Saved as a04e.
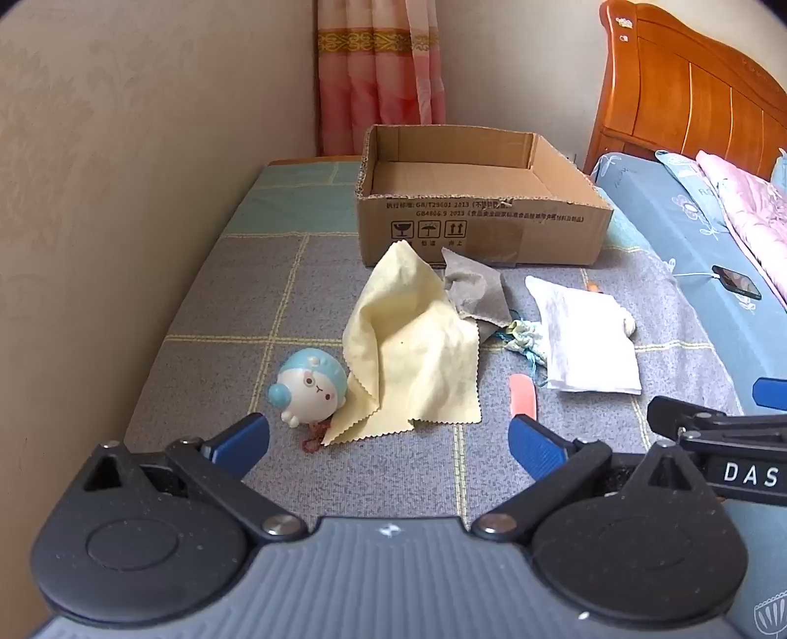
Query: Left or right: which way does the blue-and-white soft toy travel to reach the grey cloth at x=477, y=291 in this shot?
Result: right
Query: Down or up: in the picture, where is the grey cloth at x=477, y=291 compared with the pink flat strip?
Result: up
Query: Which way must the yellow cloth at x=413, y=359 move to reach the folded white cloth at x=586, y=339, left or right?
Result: right
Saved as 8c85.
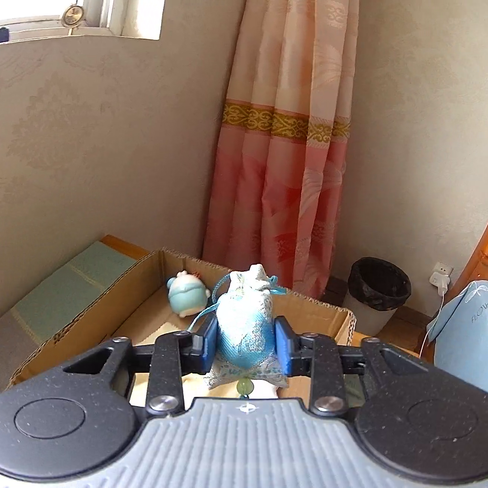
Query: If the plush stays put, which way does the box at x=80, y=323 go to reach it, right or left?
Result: right
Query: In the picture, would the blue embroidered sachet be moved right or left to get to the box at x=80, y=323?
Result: left
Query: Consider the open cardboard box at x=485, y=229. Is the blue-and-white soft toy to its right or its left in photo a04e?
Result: left
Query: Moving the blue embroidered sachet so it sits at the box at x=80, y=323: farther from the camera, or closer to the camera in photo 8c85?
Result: farther
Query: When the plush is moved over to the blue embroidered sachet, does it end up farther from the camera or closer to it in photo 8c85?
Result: closer
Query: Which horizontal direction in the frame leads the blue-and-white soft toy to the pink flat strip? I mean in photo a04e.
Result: right
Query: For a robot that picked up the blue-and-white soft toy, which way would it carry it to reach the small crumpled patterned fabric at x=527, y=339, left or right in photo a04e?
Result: right
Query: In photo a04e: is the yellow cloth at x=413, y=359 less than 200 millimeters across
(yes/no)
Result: yes
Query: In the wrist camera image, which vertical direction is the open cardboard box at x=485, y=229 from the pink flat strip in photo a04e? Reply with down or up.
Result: up
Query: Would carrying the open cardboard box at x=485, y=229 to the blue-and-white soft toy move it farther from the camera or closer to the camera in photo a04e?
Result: closer
